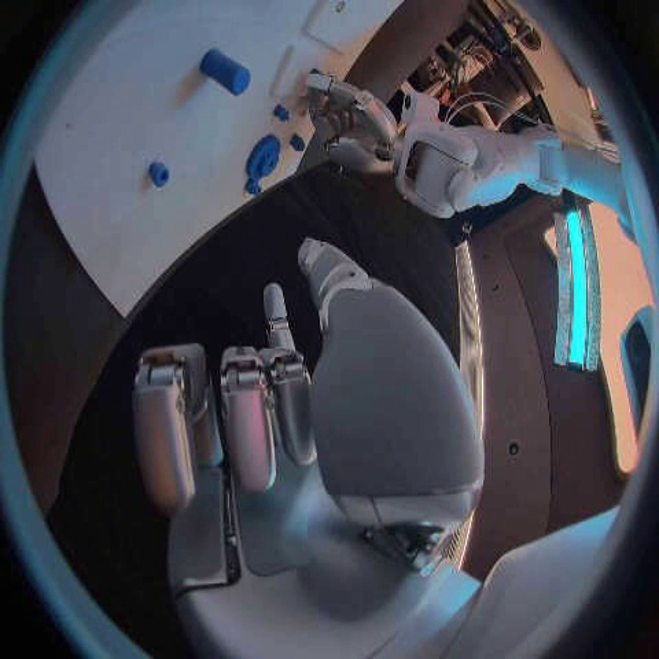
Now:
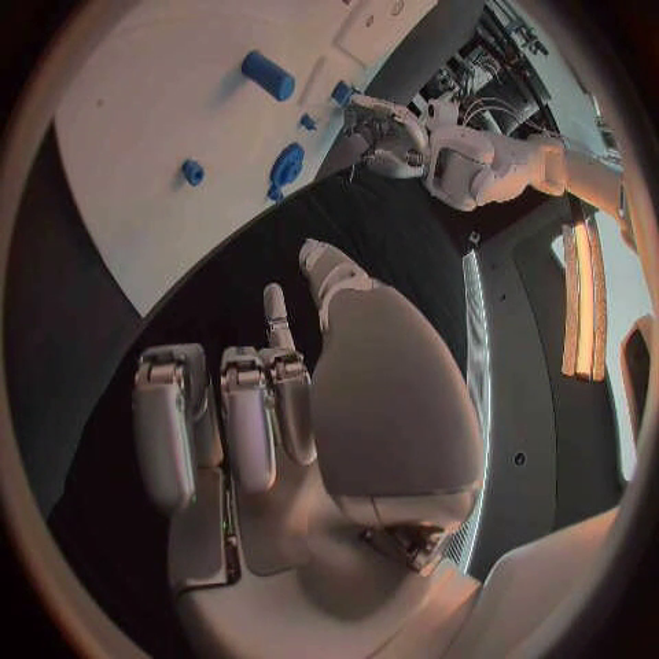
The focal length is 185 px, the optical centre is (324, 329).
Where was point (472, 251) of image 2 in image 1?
[465, 243]
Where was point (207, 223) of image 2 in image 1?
[181, 221]
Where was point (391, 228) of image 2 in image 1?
[382, 221]
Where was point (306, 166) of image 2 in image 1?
[283, 158]
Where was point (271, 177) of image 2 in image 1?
[247, 171]
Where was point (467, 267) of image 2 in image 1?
[460, 260]
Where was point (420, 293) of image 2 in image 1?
[411, 285]
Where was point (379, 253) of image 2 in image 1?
[369, 246]
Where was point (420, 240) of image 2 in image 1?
[412, 233]
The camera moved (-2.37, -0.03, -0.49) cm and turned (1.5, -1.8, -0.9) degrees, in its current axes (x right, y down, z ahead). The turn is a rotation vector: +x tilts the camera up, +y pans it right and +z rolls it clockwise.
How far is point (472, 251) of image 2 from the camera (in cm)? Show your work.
Match in image 1: (465, 243)
Lens distortion: too large to triangulate
Depth by eye ~ 215.1 cm
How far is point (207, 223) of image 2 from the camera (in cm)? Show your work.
Match in image 1: (181, 221)
Lens distortion: too large to triangulate
Depth by eye ~ 17.4 cm
